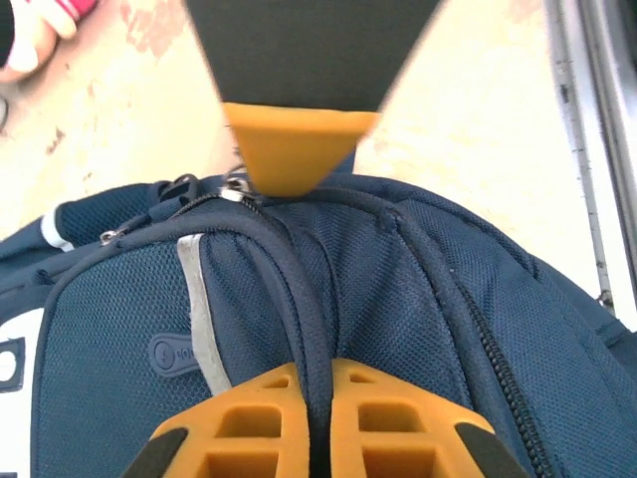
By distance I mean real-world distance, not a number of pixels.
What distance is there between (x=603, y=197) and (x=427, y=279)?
15.4 centimetres

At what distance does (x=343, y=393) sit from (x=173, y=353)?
0.073m

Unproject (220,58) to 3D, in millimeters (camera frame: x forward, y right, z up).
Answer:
(67, -16, 31)

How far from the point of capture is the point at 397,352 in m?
0.110

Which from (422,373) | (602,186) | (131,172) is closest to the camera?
(422,373)

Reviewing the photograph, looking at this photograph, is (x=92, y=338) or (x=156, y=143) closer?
(x=92, y=338)

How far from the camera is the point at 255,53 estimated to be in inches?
2.58

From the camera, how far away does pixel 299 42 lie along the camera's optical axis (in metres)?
0.063

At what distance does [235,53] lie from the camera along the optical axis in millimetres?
66

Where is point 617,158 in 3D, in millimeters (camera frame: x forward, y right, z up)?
(210, 164, 43)

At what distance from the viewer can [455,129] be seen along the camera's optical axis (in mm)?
246

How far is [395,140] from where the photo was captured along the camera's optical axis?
257 millimetres

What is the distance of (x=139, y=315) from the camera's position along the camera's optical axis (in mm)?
130

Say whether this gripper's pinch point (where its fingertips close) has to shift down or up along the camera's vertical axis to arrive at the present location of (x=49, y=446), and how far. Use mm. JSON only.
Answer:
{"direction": "down", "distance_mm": 41}

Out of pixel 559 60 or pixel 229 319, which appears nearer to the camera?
pixel 229 319

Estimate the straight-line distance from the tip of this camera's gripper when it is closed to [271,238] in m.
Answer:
0.037

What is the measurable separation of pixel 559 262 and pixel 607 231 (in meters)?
0.029

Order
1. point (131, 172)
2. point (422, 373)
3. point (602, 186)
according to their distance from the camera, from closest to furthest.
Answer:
point (422, 373)
point (602, 186)
point (131, 172)

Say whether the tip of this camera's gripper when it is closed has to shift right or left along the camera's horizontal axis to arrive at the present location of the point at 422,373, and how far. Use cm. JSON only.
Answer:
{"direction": "right", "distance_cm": 2.7}

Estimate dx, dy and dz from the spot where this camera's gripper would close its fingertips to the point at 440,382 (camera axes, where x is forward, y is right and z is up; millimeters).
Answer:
(11, 32, -4)

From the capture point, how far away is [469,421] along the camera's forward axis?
63mm

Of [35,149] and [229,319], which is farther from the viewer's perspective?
[35,149]

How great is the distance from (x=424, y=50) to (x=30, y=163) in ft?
1.268

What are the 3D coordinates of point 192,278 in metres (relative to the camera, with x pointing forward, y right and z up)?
(0.119, -0.037, -0.012)

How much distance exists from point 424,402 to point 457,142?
207 mm

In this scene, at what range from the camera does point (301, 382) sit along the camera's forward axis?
77 millimetres

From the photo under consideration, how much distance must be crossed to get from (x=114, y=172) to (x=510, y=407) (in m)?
0.346
